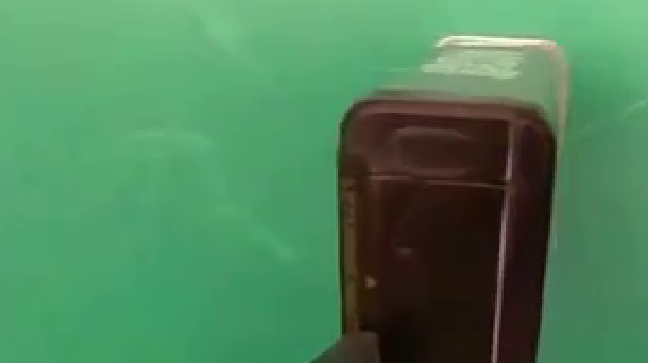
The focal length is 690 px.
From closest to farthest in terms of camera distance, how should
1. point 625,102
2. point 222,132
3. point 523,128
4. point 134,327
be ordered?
point 523,128 → point 625,102 → point 222,132 → point 134,327

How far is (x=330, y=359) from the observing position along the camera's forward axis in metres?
0.095

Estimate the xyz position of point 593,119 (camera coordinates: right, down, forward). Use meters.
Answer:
(0.070, -0.016, 0.172)

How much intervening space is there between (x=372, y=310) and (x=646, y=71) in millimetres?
106

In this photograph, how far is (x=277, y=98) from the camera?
188 mm

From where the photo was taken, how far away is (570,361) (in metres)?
0.195

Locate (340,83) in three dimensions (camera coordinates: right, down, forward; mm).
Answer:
(5, -25, 183)

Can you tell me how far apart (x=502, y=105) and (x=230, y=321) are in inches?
5.47

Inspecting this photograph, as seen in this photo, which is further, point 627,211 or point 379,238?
point 627,211

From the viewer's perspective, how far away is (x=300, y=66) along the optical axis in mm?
184

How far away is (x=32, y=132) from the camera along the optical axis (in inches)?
8.05

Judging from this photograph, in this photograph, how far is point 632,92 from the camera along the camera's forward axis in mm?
168

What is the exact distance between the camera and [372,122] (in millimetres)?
100

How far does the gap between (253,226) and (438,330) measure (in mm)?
103

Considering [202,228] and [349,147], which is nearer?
[349,147]

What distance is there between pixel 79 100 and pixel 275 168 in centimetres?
5.3

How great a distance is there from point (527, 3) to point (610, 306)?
89 mm

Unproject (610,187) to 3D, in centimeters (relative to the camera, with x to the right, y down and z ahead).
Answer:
(7.7, 0.1, 17.7)

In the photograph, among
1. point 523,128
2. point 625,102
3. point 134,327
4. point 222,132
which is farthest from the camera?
point 134,327

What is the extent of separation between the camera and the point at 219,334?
8.45 inches

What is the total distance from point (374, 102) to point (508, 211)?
0.025m

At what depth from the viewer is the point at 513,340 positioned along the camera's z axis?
0.103m

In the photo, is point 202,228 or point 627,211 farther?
point 202,228
